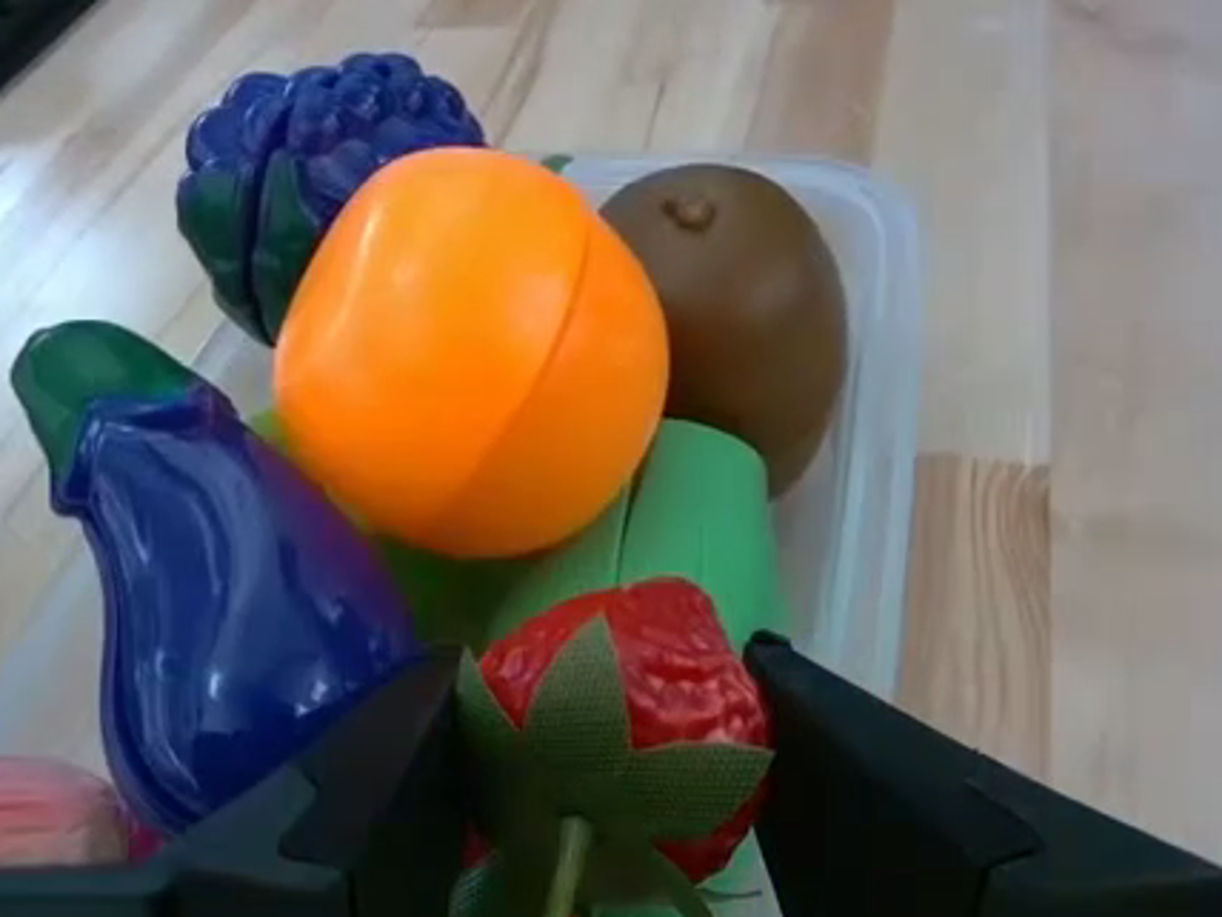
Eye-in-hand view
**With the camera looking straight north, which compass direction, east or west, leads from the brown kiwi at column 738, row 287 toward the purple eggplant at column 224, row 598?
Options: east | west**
west

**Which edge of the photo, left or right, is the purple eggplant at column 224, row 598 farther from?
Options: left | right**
right

